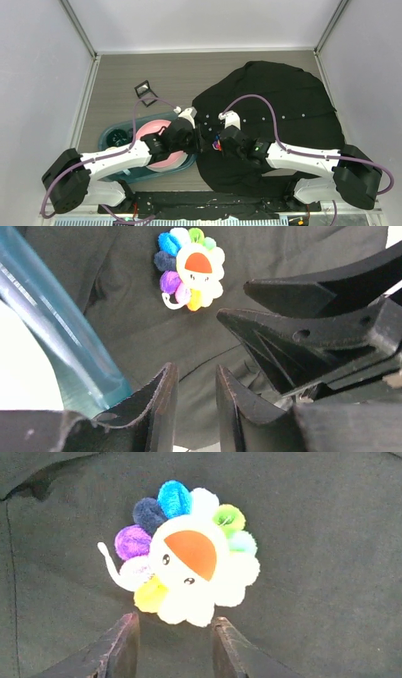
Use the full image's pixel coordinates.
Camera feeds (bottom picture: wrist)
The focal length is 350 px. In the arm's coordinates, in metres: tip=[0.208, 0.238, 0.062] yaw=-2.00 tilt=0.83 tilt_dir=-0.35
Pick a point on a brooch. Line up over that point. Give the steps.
Brooch: at (184, 553)
Where the gripper would land: (179, 618)
Gap right in the picture ≈ 0.002 m
Gap up in the picture ≈ 0.033 m
Picture right, in the arm's axes = (cos(yaw), sin(yaw)) = (cos(-2.00), sin(-2.00)) = (-0.416, -0.909)
Picture up, in the arm's axes = (-sin(yaw), cos(yaw)) = (0.909, -0.416)
Move = gap right × picture right + gap up × picture up = 0.002 × (-0.416, -0.909) + 0.033 × (0.909, -0.416) = (0.029, -0.016) m
New position = tip + move = (0.208, 0.238) + (0.029, -0.016) = (0.237, 0.222) m
Length of the move = √(0.029² + (-0.016)²) = 0.033 m
Lined up before moving (within 0.02 m)? 0.033 ≥ 0.02, so no
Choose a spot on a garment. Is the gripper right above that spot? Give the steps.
Garment: at (339, 550)
Where the gripper would land: (179, 618)
Gap right in the picture ≈ 0.084 m
Gap up in the picture ≈ 0.035 m
Picture right, in the arm's axes = (cos(yaw), sin(yaw)) = (cos(-2.00), sin(-2.00)) = (-0.416, -0.909)
Picture up, in the arm's axes = (-sin(yaw), cos(yaw)) = (0.909, -0.416)
Move = gap right × picture right + gap up × picture up = 0.084 × (-0.416, -0.909) + 0.035 × (0.909, -0.416) = (-0.003, -0.091) m
New position = tip + move = (0.208, 0.238) + (-0.003, -0.091) = (0.205, 0.147) m
Length of the move = √((-0.003)² + (-0.091)²) = 0.091 m
Lined up (within 0.02 m)? 0.091 ≥ 0.02, so no
